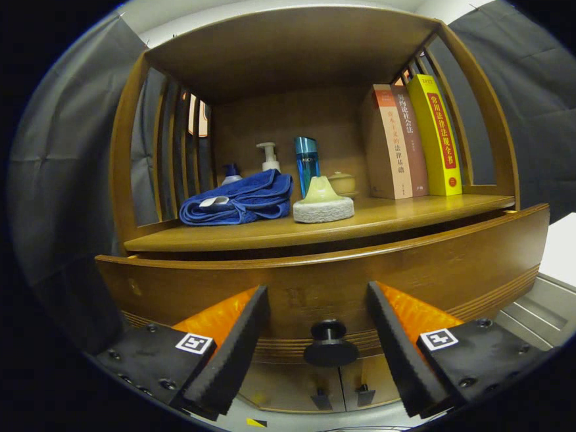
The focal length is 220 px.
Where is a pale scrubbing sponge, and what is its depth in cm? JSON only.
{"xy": [322, 204], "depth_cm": 26.7}
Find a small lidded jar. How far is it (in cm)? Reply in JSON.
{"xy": [341, 183], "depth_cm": 51.5}
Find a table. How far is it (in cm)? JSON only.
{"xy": [400, 215], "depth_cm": 24.4}
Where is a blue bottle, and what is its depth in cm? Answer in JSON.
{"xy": [306, 163], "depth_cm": 54.6}
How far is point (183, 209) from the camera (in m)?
0.361
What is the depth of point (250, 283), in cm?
15.6
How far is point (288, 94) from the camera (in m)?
0.587
